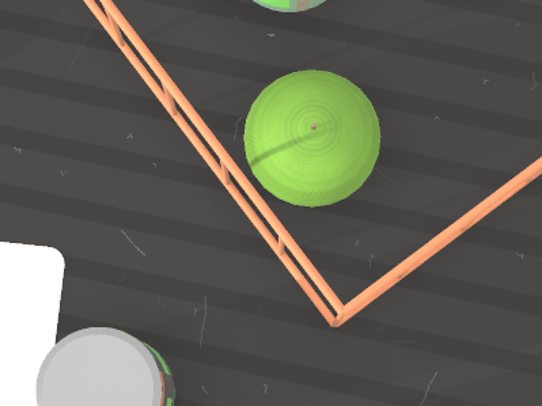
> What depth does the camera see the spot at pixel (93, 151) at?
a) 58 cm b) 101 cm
b)
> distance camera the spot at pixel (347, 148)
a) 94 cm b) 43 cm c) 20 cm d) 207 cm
a)
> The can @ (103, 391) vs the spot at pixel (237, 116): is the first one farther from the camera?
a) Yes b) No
b)
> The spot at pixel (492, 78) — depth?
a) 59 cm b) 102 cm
b)
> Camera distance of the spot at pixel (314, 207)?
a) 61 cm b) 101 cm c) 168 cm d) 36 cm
b)
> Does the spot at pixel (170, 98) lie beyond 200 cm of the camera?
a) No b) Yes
a)
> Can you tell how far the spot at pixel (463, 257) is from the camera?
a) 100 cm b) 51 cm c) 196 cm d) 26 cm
a)
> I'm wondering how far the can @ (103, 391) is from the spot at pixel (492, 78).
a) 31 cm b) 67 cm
a)
